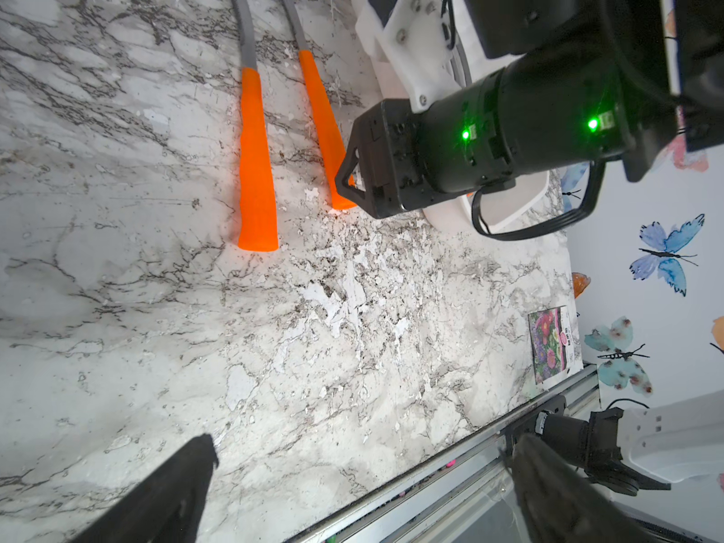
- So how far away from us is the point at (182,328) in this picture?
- about 21cm
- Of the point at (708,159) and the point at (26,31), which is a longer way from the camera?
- the point at (708,159)
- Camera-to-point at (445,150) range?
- about 17cm
